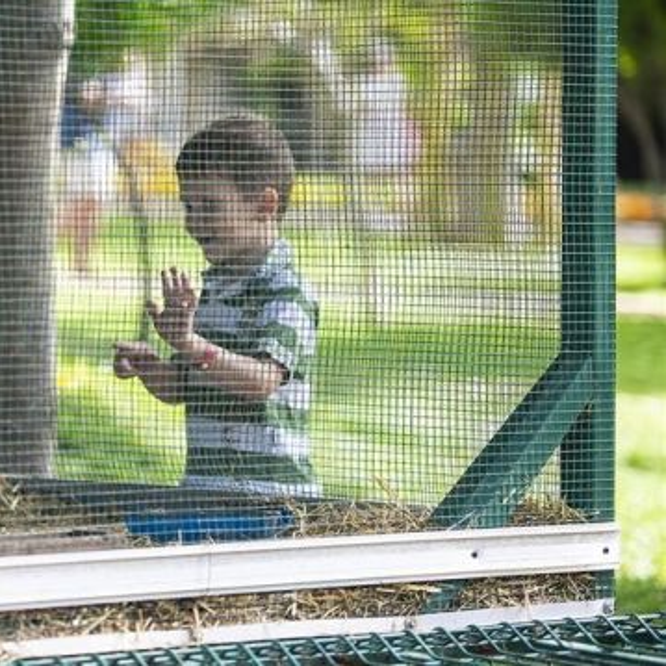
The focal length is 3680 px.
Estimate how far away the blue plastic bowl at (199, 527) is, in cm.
711.7
